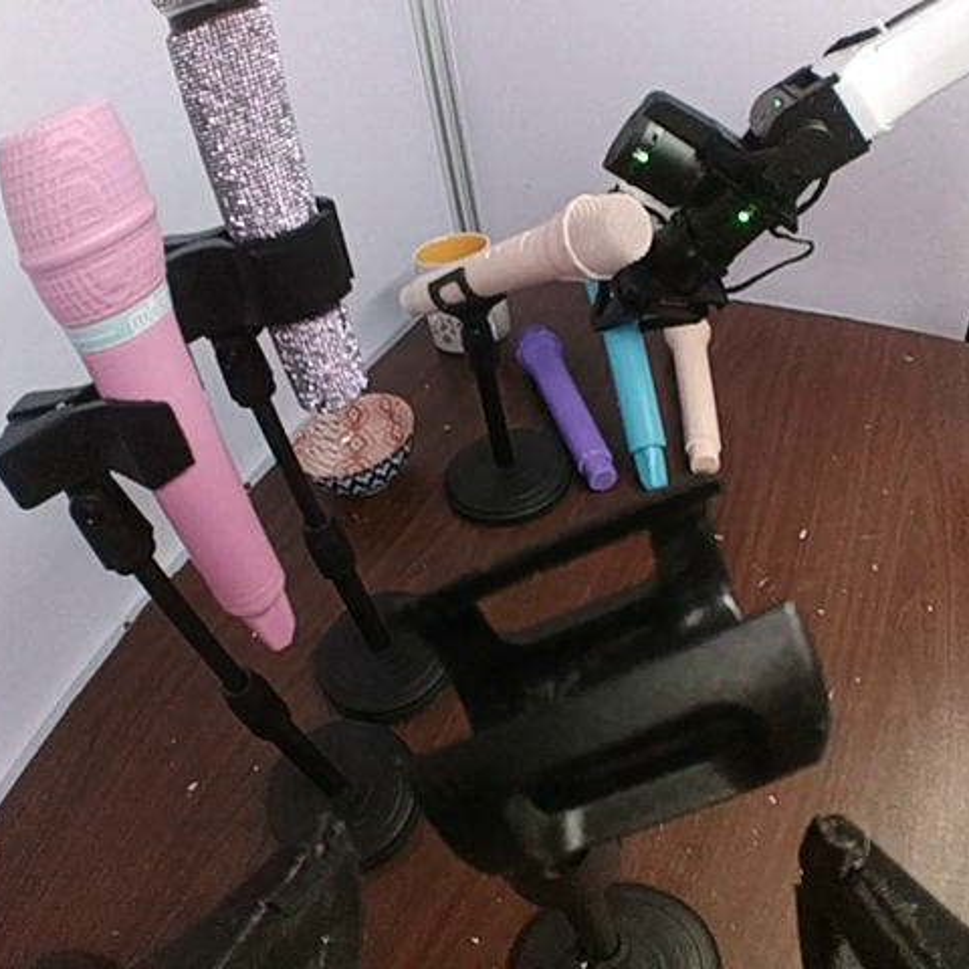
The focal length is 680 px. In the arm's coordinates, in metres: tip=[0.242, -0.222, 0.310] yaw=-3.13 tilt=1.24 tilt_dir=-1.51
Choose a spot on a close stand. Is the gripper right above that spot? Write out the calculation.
Close stand: pixel (588, 751)
Spot straight below the gripper: (581, 857)
Offset right in the picture: about 0.005 m
Offset up in the picture: about 0.002 m
Picture right, in the arm's axes = (cos(yaw), sin(yaw)) = (cos(-3.13), sin(-3.13)) = (-1.000, -0.012)
Picture up, in the arm's axes = (-sin(yaw), cos(yaw)) = (0.012, -1.000)
Move = offset right * picture right + offset up * picture up = 0.005 * (-1.000, -0.012) + 0.002 * (0.012, -1.000) = (-0.005, -0.002) m
Goal = tip + move = (0.242, -0.222) + (-0.005, -0.002) = (0.237, -0.224) m
Distance to move = sqrt((-0.005)^2 + (-0.002)^2) = 0.005 m
Lined up (within 0.02 m)? 0.005 < 0.02, so yes
